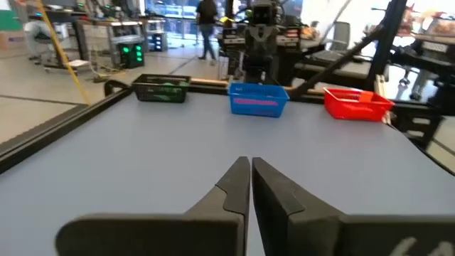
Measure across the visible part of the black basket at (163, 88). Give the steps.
Physical span ≈ 14.2 cm
Edge pixels: (133, 86), (187, 89)
Apparent span = √((187 − 133)² + (89 − 86)²) = 54 px
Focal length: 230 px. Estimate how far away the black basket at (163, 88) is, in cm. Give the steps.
Depth = focal length × physical span ÷ apparent span = 230 × 14.2 ÷ 54 = 60.5 cm
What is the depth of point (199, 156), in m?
0.41
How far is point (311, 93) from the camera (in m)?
0.75
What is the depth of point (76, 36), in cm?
431.1
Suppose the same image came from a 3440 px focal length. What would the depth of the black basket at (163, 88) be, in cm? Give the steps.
Depth = focal length × physical span ÷ apparent span = 3440 × 14.2 ÷ 54 = 904.6 cm
